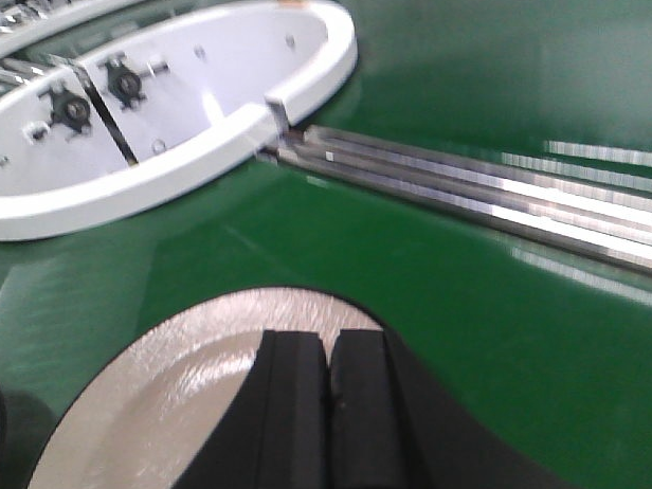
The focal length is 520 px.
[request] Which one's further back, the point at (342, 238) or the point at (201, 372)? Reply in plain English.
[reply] The point at (342, 238) is the farther one.
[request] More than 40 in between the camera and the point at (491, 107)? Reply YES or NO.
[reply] NO
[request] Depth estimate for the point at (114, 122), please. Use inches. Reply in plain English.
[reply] Approximately 38.8 in.
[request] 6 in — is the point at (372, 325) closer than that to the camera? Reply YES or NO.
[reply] NO
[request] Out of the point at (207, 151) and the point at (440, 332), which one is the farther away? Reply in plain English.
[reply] The point at (207, 151) is further.
